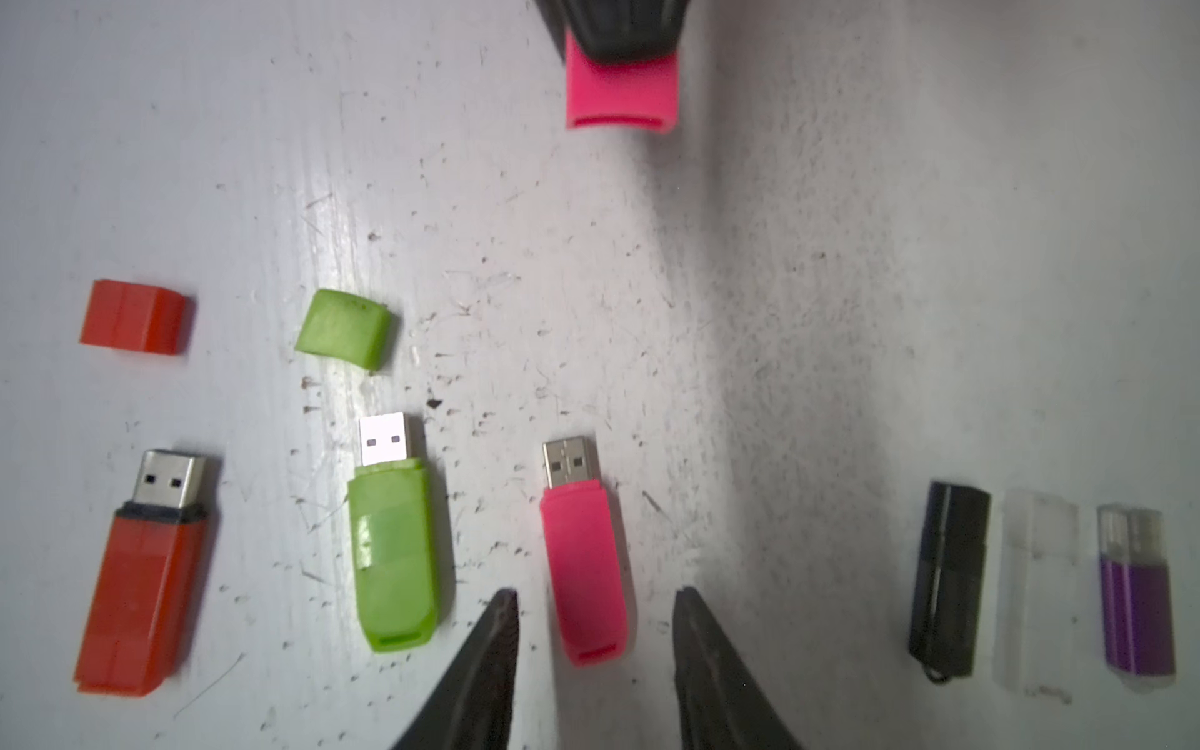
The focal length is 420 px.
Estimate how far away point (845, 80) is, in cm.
14.5
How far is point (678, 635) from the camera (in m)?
0.10
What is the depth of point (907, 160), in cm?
14.5
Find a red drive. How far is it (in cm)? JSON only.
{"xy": [145, 584], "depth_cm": 10.1}
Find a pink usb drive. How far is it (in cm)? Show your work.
Position in the image: (585, 565)
Edges: (548, 556), (616, 546)
Size in pixels = √((616 − 548)² + (556 − 546)²) = 69 px
Real size ≈ 1.9 cm
Distance from the camera = focal length × real size ÷ size in pixels = 420 × 1.9 ÷ 69 = 11.6 cm
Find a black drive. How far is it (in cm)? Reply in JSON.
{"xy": [947, 572], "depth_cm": 12.5}
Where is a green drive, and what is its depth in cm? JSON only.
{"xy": [392, 558], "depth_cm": 10.7}
